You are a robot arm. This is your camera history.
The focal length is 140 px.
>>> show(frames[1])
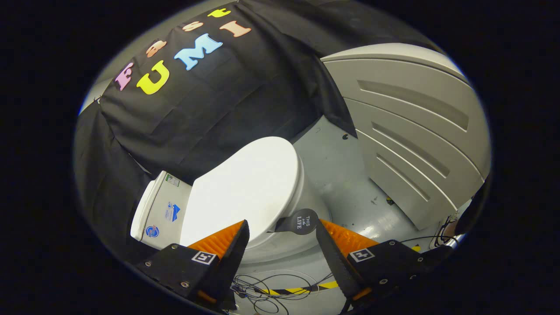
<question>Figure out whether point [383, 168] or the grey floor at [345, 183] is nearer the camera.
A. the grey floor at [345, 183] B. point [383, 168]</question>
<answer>B. point [383, 168]</answer>
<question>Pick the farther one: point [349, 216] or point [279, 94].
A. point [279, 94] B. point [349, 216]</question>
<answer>A. point [279, 94]</answer>
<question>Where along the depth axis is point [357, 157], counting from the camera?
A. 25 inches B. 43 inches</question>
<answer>A. 25 inches</answer>
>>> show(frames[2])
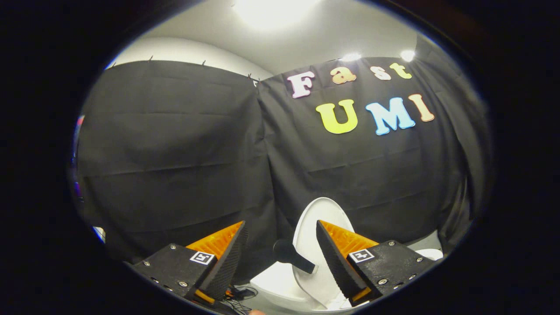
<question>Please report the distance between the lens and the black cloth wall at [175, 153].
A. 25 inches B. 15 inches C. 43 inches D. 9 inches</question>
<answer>A. 25 inches</answer>
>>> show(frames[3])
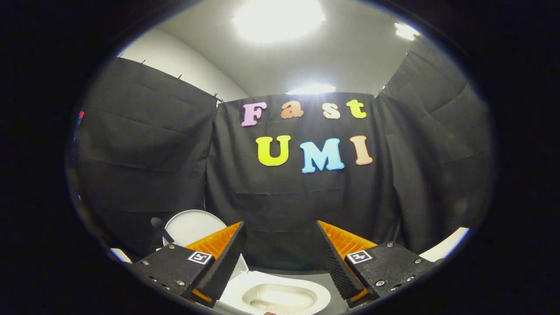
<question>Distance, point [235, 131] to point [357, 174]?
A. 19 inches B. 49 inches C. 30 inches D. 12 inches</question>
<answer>B. 49 inches</answer>
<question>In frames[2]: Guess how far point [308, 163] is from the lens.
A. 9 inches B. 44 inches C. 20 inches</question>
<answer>B. 44 inches</answer>
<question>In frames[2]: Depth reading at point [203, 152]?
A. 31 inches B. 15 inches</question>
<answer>A. 31 inches</answer>
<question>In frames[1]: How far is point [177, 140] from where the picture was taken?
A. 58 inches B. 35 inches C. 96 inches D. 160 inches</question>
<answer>B. 35 inches</answer>
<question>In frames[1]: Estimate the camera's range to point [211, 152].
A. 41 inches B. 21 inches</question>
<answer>A. 41 inches</answer>
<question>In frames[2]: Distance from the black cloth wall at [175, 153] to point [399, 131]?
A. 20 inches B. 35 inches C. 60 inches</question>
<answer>C. 60 inches</answer>
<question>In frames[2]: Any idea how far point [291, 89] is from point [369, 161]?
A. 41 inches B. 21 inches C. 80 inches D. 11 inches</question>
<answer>A. 41 inches</answer>
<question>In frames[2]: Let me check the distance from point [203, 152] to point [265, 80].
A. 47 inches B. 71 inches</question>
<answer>A. 47 inches</answer>
